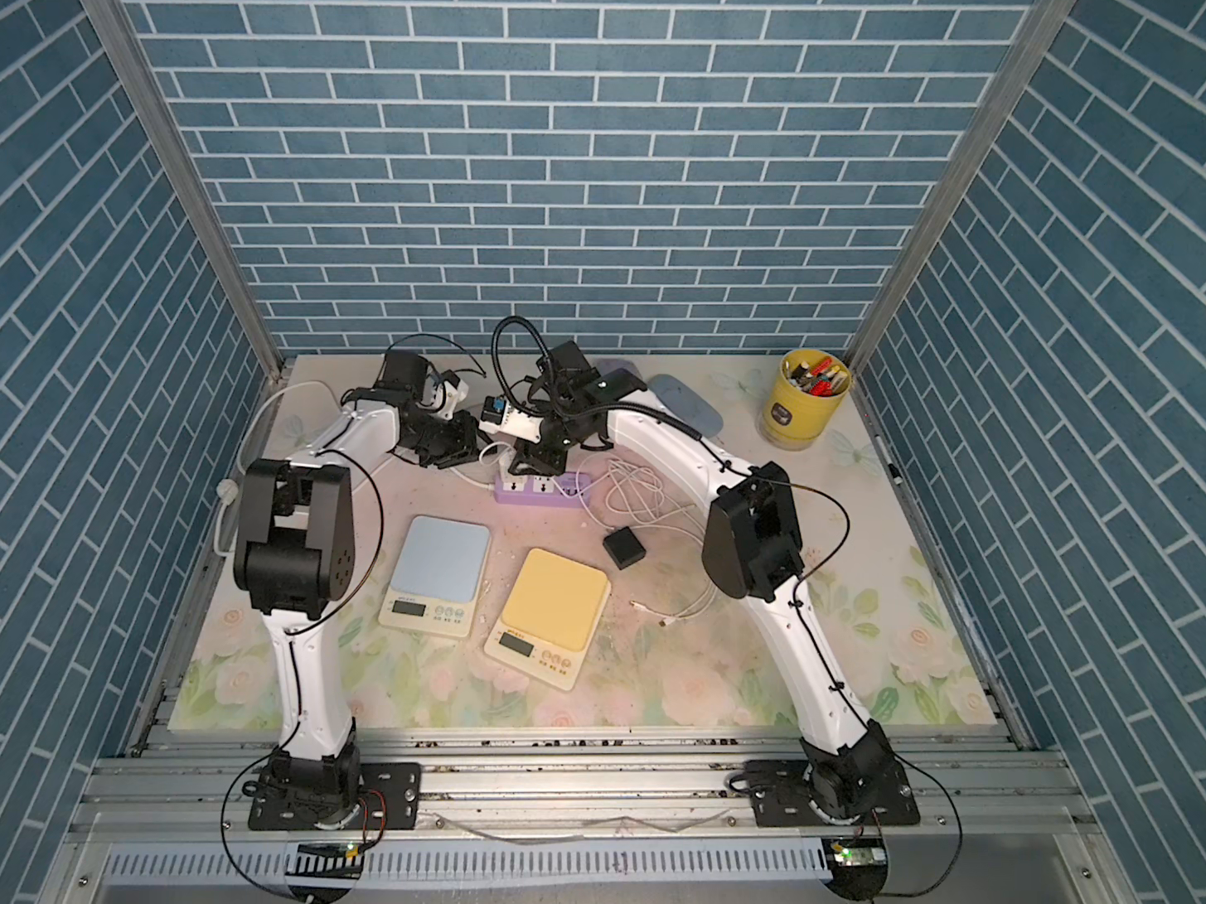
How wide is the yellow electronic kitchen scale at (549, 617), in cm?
13.6
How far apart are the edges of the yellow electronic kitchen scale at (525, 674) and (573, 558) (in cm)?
17.7
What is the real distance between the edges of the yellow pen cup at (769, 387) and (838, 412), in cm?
12.5
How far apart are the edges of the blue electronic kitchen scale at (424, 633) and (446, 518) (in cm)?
17.1
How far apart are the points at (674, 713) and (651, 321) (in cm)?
70.1
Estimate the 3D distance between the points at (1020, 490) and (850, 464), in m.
0.269
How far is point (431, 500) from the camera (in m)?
1.034
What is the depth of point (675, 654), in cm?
87.0
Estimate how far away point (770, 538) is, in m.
0.655
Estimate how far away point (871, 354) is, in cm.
123.1
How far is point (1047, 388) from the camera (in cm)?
80.4
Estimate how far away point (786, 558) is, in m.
0.643
